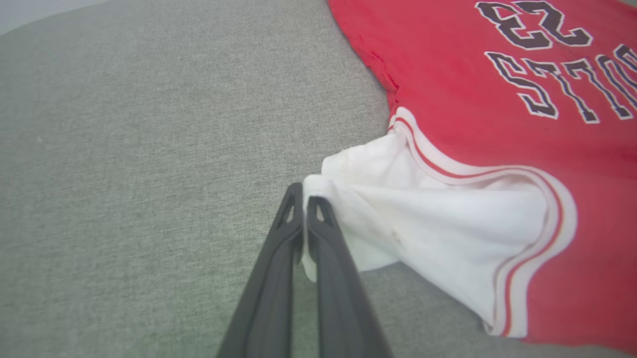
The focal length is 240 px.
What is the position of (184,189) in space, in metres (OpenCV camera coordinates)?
(-0.076, 0.011, 0.137)

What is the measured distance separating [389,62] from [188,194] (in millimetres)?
165

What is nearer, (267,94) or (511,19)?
(267,94)

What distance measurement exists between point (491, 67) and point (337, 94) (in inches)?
4.97

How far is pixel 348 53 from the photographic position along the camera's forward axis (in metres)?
0.196

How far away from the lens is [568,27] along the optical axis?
8.62 inches

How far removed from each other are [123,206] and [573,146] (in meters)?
0.275

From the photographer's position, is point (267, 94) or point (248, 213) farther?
point (267, 94)

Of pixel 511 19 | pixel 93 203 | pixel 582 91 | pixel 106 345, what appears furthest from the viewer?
pixel 511 19

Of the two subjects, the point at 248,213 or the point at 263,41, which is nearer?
the point at 248,213

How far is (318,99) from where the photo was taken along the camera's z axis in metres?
0.170

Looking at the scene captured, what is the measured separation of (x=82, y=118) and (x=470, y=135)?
26.5cm

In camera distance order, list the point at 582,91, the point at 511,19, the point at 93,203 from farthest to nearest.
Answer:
the point at 511,19, the point at 582,91, the point at 93,203

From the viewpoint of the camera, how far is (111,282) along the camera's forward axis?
0.376ft

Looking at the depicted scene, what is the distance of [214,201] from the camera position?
0.134 meters

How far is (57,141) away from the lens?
0.514ft

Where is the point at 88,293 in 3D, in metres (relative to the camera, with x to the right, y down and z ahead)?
(-0.113, 0.060, 0.112)

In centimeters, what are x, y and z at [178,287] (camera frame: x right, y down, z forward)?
(-6.8, 5.6, 11.5)

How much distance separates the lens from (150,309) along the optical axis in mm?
110

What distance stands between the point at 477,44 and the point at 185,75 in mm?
241

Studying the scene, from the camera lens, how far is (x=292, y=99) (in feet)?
0.558

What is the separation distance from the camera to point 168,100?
17.2 cm

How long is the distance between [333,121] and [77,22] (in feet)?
1.066
